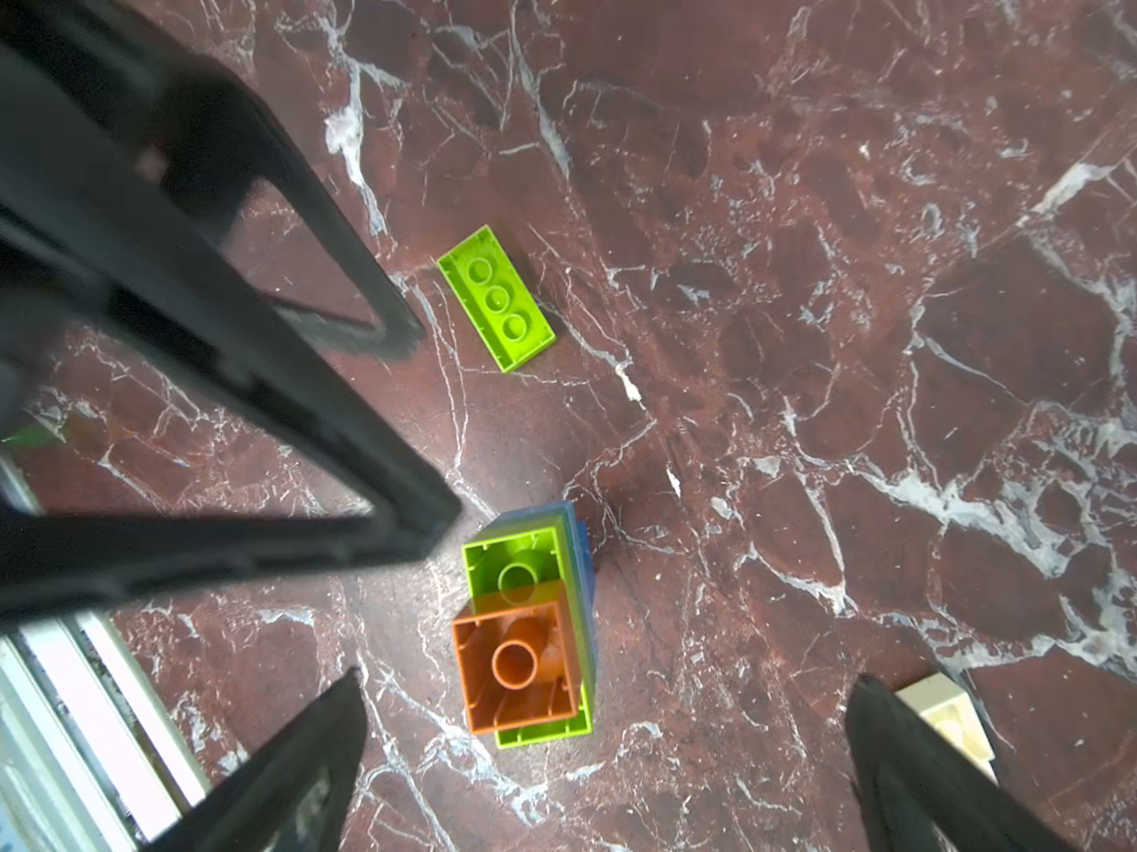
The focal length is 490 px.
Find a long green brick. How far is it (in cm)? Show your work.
Position in the image: (495, 311)
Edge pixels: (461, 242), (532, 357)
Size in the image = sqrt((532 - 461)**2 + (357 - 242)**2) = 135 px
Real size ~ 6.6 cm
Depth = focal length * real size / size in the image = 490 * 6.6 / 135 = 24.0 cm
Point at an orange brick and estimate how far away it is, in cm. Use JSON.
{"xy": [514, 664], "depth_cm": 14.3}
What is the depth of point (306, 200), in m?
0.143
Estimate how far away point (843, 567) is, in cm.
25.3
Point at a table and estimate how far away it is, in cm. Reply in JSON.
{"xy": [895, 299], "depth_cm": 25.2}
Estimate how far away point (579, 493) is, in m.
0.258
